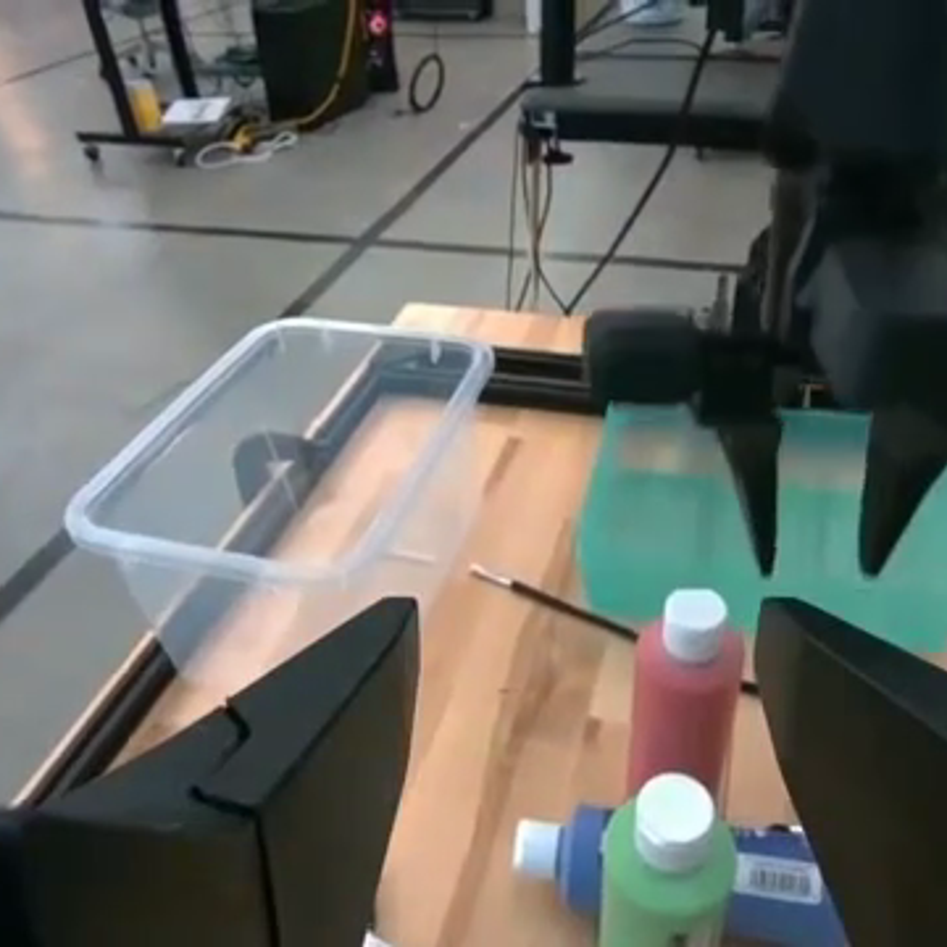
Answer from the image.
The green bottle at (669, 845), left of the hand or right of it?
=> right
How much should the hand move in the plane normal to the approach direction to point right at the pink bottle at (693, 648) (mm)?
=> right by 67; down by 139
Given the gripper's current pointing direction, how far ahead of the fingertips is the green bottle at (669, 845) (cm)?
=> 13.3
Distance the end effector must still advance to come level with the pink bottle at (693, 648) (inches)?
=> 9.0
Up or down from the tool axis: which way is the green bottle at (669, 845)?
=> down
